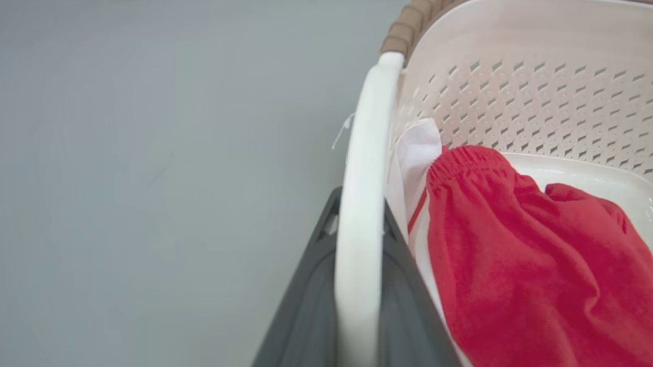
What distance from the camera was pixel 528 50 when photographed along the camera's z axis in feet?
0.534

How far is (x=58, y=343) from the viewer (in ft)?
0.775

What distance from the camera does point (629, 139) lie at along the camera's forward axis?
0.191 metres

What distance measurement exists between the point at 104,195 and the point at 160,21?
0.634 ft

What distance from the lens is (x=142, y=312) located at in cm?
23.8

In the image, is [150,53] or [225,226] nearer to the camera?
[225,226]

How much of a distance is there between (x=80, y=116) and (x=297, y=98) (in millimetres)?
212

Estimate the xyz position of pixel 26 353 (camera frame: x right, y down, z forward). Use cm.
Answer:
(-23.2, 13.2, 23.6)

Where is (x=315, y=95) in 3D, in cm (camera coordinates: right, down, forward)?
(-1.0, -8.2, 28.3)

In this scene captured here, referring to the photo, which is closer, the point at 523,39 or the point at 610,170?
the point at 523,39

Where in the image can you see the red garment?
[540,288]

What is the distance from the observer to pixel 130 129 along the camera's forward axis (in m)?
0.290

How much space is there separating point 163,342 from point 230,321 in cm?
5.1

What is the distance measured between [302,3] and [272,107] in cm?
12.8

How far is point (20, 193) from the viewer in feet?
0.918

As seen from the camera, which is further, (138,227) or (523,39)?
(138,227)

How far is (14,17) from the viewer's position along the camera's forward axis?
0.354m

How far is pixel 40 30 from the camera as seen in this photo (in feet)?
1.124
